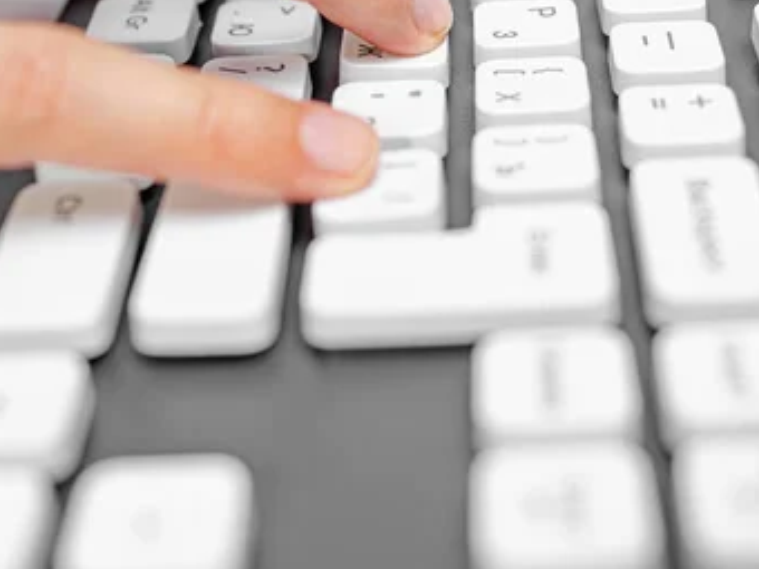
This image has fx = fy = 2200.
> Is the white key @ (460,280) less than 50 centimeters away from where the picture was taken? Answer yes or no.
Yes.
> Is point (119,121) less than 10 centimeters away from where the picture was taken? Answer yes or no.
No.
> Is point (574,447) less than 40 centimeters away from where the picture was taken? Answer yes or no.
Yes.
